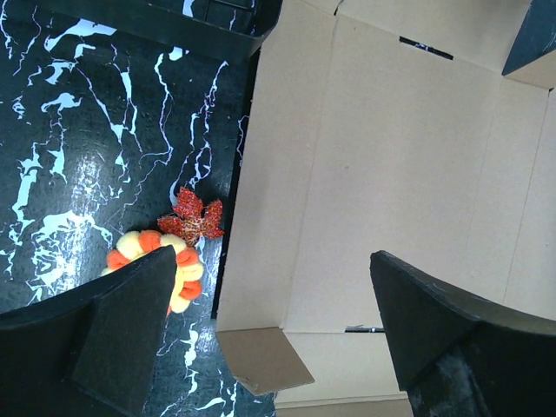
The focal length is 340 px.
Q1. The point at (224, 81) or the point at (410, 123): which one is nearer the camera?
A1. The point at (224, 81).

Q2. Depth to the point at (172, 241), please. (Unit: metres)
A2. Approximately 0.224 meters.

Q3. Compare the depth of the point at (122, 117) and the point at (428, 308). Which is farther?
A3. The point at (122, 117).

